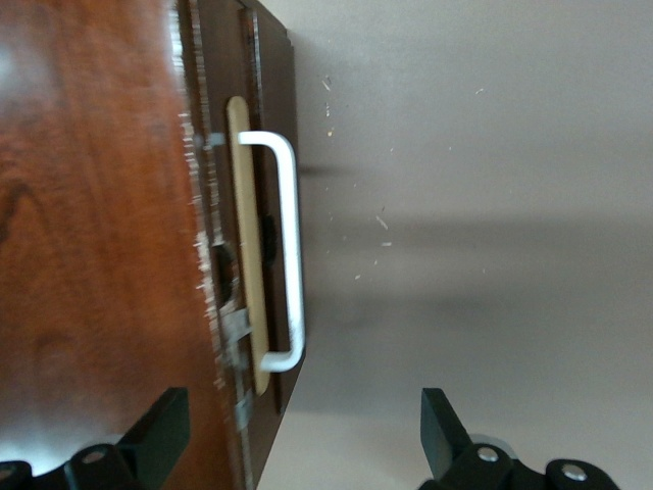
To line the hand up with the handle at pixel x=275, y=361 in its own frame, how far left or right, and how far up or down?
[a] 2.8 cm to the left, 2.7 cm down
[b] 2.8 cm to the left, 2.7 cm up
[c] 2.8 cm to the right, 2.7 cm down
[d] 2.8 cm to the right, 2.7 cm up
a
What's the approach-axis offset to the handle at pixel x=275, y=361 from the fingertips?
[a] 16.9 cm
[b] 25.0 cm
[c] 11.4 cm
c
